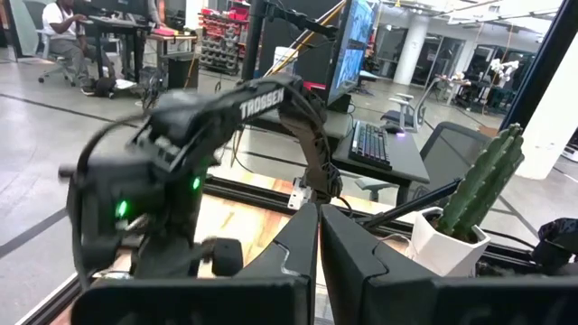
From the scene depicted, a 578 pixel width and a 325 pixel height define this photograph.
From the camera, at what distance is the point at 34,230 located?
5.426 ft

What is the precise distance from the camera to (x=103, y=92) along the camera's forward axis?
365.4 cm

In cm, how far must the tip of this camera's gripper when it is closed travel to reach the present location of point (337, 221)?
2.1

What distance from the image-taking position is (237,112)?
0.36 metres

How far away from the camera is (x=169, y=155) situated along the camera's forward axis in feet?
0.96

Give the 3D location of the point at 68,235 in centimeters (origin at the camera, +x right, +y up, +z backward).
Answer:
(-128.3, -40.1, -166.2)

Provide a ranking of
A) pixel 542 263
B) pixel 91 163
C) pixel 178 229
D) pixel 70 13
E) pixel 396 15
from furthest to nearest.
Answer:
pixel 396 15, pixel 70 13, pixel 542 263, pixel 178 229, pixel 91 163

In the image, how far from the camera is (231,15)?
4.45m

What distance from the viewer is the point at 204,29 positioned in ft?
14.79

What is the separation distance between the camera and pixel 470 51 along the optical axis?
427.4cm

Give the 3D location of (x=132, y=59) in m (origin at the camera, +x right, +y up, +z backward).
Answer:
(-2.019, 1.347, -3.680)

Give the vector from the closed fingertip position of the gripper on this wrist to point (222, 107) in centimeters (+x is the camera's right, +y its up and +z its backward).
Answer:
(-8.8, 8.4, -22.0)

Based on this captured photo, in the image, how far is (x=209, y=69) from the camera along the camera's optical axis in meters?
4.78

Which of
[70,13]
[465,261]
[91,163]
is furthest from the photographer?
[70,13]

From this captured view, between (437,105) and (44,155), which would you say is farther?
(437,105)

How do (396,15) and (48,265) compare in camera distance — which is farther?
(396,15)

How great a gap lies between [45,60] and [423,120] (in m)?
4.99

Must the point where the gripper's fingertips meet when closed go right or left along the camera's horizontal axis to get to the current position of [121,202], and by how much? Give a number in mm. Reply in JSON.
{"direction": "left", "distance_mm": 163}

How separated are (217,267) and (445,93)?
5103 mm

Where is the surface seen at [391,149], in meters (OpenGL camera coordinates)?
(0.401, 0.064, -1.173)

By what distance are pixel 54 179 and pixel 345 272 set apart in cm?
265.5

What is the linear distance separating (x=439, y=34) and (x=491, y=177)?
4.59 m

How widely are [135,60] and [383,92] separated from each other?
340.6 centimetres

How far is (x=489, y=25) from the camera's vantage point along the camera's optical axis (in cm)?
408.0

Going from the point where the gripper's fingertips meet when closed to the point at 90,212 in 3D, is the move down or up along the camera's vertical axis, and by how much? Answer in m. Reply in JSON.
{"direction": "down", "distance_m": 0.023}

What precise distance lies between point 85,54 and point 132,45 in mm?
558

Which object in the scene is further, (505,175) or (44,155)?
(44,155)
